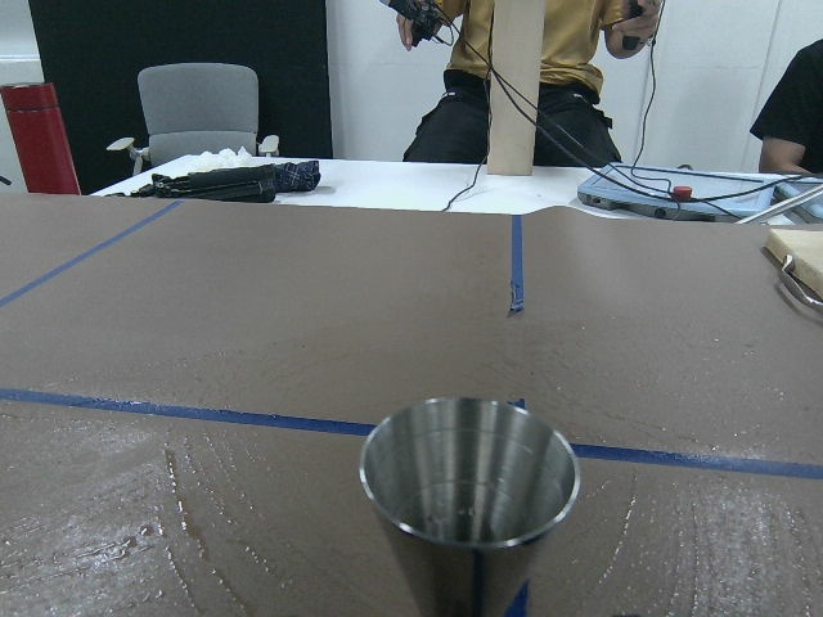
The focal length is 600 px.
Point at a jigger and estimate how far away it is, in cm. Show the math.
Pixel: (470, 481)
Opposite edges: (436, 399), (522, 587)
Apparent span = √((522 - 436)² + (587 - 399)²) = 207 px
Physical span ≈ 4.7 cm
Distance from the camera = focal length × physical span / apparent span = 600 × 4.7 / 207 = 13.6 cm
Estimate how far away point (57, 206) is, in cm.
70.8
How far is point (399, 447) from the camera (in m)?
0.15
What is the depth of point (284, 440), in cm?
32.0
